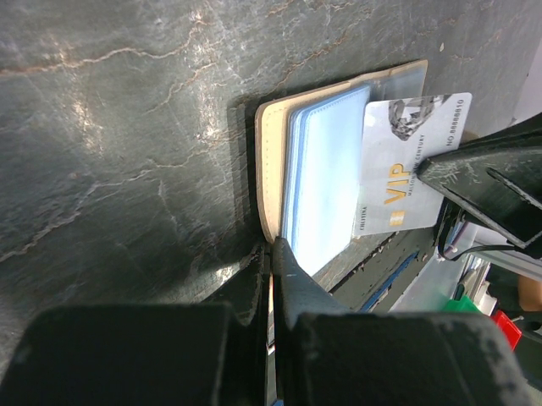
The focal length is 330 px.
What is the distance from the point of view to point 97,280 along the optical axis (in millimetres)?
97

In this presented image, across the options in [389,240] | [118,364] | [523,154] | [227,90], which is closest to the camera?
[118,364]

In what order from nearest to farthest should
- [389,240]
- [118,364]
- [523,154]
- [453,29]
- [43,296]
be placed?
[118,364], [43,296], [523,154], [453,29], [389,240]

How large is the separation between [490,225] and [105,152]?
20.0 centimetres

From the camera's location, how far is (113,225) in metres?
0.095

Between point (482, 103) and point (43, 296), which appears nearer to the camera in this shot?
point (43, 296)

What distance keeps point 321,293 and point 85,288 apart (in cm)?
6.8

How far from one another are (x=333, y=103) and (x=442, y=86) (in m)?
0.174

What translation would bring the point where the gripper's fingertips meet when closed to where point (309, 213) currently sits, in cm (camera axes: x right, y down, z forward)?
(1.7, -1.5, 0.4)

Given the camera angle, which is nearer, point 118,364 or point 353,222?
point 118,364

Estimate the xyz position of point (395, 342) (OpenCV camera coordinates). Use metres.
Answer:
(0.011, 0.013, 0.032)

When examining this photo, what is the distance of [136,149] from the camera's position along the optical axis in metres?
0.092

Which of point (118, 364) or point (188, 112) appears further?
point (188, 112)

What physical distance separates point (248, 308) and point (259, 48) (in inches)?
3.34

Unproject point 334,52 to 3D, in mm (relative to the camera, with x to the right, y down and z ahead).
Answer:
(25, -66, 143)

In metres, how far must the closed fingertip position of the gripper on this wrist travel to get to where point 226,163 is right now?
0.048

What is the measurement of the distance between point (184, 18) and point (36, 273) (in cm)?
7.7

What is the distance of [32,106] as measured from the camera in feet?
0.234

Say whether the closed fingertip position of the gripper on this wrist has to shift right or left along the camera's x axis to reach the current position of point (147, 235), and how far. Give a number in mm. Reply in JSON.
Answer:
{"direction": "left", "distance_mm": 39}

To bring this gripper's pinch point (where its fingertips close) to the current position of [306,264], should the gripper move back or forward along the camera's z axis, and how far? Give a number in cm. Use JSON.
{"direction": "forward", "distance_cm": 2.2}

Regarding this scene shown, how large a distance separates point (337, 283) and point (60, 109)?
207 mm

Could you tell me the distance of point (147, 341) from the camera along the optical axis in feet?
0.104

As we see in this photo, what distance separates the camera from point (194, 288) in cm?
12.9

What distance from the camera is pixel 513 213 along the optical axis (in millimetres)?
193

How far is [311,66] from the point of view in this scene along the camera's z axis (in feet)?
0.443

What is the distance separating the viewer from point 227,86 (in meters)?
0.108

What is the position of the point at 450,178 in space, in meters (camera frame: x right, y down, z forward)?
(0.095, -0.014, 0.181)
